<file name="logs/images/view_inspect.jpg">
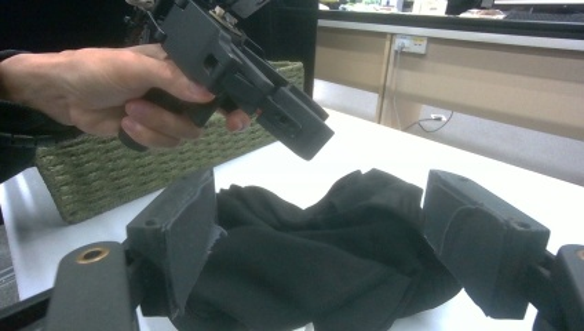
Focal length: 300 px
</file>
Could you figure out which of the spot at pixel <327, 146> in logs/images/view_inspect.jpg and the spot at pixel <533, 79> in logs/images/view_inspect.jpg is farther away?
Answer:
The spot at pixel <533, 79> in logs/images/view_inspect.jpg is farther.
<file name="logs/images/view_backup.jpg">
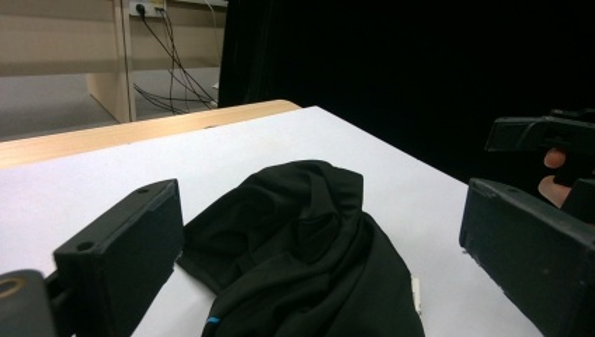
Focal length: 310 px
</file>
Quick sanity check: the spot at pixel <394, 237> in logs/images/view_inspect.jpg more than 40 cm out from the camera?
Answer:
no
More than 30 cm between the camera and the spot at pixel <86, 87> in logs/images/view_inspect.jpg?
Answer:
no
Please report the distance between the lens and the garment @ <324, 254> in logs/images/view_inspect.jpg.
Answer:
Maybe 23 cm.
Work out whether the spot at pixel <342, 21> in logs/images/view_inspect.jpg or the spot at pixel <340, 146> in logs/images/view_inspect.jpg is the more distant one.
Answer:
My answer is the spot at pixel <342, 21> in logs/images/view_inspect.jpg.
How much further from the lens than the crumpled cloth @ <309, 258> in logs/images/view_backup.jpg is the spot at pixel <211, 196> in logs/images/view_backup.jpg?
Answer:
The spot at pixel <211, 196> in logs/images/view_backup.jpg sits 13 cm further back.
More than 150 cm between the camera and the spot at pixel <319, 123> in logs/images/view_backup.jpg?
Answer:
no
